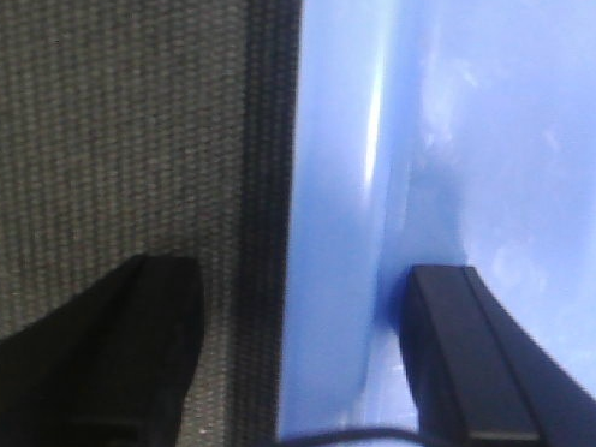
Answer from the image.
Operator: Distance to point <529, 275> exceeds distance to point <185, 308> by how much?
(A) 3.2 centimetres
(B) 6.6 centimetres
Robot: A
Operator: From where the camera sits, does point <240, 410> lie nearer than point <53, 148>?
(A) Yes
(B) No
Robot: B
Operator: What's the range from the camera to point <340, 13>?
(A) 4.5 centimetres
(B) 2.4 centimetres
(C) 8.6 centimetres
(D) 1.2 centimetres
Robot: C
